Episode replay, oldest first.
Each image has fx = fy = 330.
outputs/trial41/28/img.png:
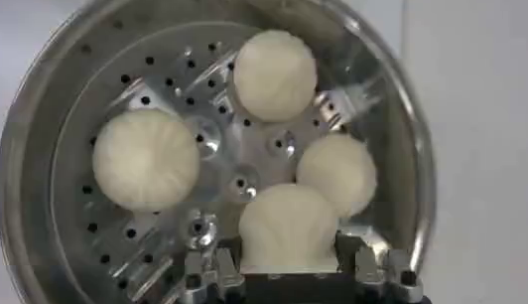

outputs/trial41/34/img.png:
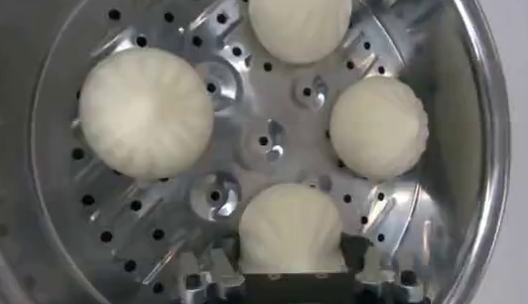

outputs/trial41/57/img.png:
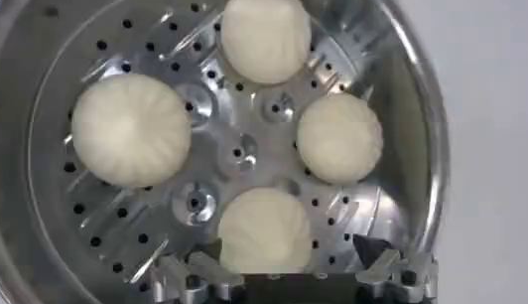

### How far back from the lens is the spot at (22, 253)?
0.172 m

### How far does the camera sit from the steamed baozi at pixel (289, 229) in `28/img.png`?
0.185 m

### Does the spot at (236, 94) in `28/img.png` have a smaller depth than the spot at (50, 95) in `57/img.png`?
No

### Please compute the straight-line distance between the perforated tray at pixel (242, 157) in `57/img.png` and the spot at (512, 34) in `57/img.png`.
0.421 m

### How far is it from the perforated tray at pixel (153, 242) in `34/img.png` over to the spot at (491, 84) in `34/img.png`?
0.243 m

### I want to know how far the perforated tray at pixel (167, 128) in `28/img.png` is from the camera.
0.231 m

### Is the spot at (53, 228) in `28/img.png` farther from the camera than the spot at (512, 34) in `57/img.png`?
No

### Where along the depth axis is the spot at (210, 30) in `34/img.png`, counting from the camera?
0.228 m

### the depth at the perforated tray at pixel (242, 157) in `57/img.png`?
0.259 m

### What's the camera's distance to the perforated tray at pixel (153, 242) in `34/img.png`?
0.204 m

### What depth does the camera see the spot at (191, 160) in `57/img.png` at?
0.246 m

